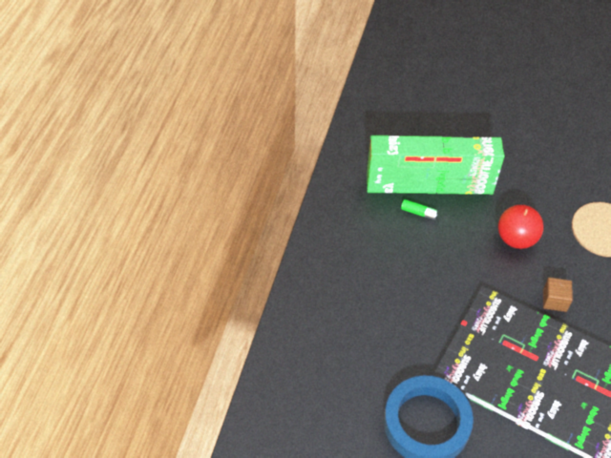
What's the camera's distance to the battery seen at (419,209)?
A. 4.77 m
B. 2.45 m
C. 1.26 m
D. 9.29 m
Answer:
C.
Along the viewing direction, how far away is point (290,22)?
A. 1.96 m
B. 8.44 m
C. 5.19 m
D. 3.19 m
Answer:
A.
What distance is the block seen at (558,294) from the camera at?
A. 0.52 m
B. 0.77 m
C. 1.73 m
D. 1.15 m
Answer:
D.
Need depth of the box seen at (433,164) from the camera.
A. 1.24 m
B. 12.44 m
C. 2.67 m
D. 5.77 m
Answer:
A.
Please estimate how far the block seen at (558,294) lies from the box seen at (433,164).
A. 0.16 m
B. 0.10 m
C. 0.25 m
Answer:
C.
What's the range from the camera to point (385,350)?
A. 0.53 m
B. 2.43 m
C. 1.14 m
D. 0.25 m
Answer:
C.
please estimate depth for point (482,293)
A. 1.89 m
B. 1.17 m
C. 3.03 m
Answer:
B.
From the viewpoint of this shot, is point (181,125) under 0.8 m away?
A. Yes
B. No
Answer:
B.
